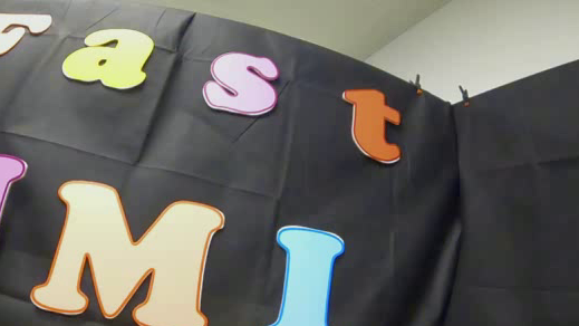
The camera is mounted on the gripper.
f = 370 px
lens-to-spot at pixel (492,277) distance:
83 centimeters
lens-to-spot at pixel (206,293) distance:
64 centimeters
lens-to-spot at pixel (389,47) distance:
262 centimeters
